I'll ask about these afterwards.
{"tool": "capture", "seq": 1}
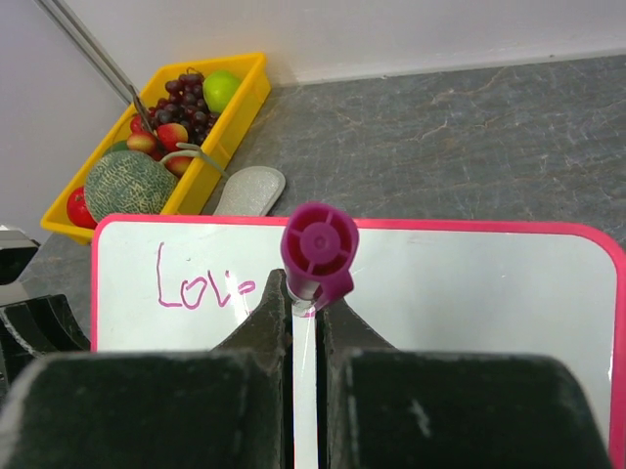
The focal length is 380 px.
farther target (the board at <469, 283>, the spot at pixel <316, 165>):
The spot at pixel <316, 165>
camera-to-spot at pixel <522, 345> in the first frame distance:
19 cm
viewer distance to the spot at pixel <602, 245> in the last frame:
18 cm
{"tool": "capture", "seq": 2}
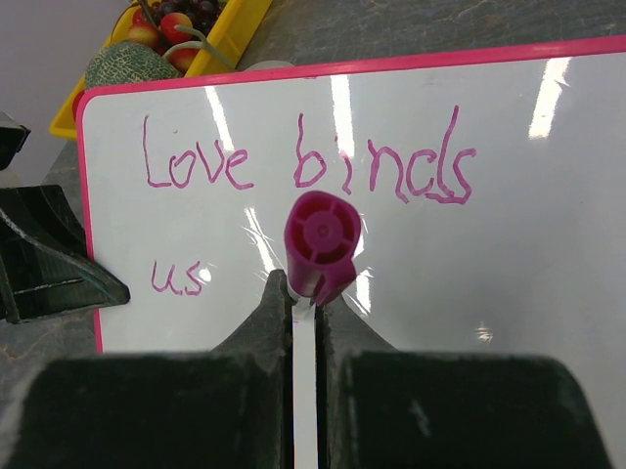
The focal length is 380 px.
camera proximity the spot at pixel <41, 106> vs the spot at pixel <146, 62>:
The spot at pixel <146, 62>
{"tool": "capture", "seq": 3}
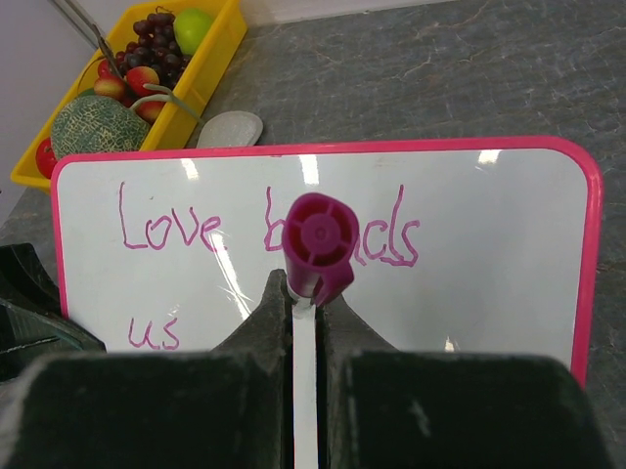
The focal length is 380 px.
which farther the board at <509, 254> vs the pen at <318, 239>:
The board
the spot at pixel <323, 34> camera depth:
54 cm
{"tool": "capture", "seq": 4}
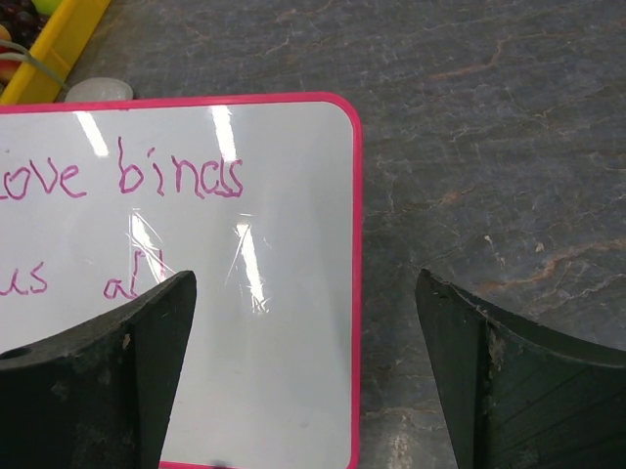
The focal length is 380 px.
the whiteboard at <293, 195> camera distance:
25 cm
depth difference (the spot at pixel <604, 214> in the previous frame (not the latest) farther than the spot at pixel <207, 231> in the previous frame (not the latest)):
7 cm
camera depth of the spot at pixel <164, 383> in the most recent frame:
12 cm
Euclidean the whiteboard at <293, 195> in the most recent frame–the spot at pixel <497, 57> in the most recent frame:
38 cm
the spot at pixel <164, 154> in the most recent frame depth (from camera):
25 cm
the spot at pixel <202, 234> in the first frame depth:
26 cm
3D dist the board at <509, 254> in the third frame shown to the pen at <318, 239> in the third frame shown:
14 cm
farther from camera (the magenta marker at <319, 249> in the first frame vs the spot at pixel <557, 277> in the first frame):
The spot at pixel <557, 277> in the first frame
